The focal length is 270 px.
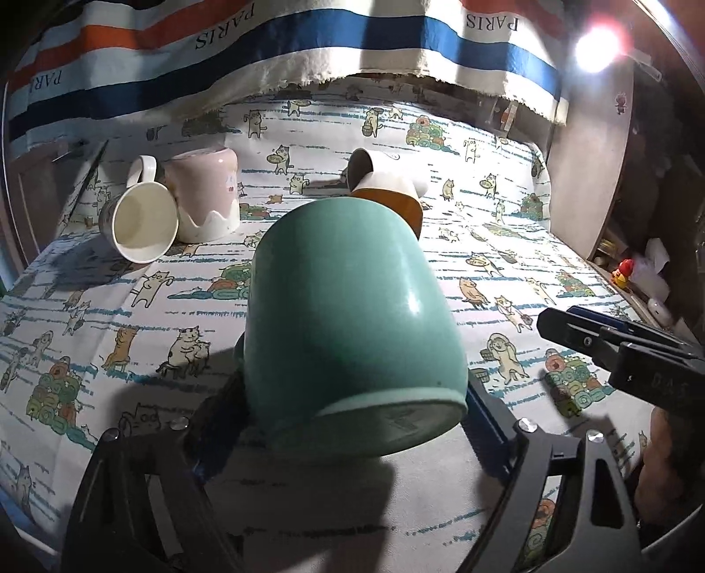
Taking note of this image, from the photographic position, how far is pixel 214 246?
0.251 meters

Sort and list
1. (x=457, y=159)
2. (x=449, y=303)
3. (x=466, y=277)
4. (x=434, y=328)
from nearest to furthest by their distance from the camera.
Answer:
(x=434, y=328)
(x=449, y=303)
(x=466, y=277)
(x=457, y=159)

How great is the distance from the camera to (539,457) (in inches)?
2.05

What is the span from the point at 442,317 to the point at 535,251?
1.217ft

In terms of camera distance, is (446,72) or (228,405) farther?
(446,72)

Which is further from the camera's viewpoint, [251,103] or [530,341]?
[251,103]

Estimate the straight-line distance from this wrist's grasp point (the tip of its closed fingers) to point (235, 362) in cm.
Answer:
7.3

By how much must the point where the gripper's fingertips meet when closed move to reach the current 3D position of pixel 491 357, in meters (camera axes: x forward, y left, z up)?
(0.042, -0.100, -0.011)

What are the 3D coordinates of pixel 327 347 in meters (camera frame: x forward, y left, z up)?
(0.070, 0.006, -0.014)

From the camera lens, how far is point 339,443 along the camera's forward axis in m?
0.080

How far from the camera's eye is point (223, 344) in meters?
0.158

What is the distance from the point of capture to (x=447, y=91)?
0.482 m

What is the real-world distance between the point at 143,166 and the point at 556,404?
400 millimetres

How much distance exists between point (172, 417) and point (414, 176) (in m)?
0.403

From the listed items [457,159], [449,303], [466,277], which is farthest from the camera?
[457,159]

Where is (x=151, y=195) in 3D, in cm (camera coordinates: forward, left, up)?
(20.1, 19.8, 9.8)

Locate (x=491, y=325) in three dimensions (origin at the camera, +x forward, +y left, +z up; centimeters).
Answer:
(19.7, -11.3, -2.5)

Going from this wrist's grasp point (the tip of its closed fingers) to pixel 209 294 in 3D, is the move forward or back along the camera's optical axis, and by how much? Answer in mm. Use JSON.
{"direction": "forward", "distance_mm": 62}

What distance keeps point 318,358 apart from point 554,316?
137 mm

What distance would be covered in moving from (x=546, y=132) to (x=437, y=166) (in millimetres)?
310

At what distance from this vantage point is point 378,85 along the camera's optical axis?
46.5 centimetres

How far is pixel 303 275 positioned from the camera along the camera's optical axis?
0.084 m

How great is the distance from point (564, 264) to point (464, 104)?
1.471ft

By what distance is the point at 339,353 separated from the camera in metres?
0.069

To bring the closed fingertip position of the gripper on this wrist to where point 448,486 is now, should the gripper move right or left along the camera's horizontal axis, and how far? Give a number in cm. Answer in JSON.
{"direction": "right", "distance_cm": 4.8}

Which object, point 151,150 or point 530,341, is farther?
point 151,150

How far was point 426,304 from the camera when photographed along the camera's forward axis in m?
0.082
